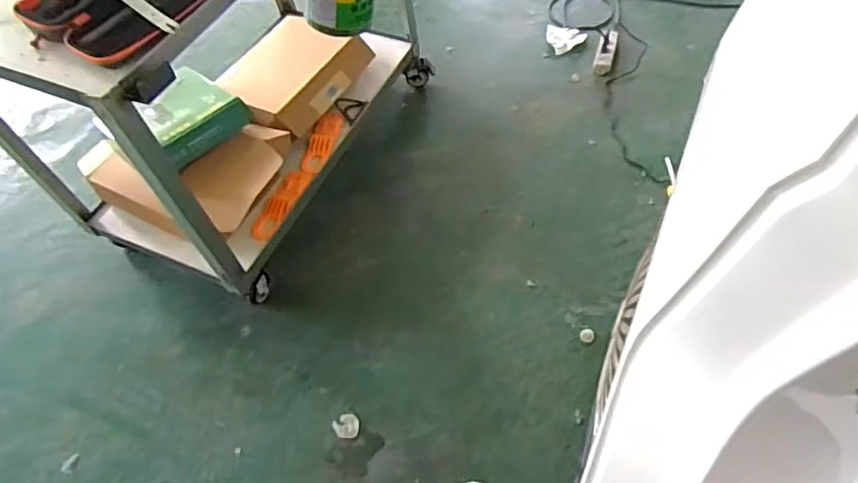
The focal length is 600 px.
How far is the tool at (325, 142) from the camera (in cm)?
163.8
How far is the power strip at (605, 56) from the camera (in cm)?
188.8
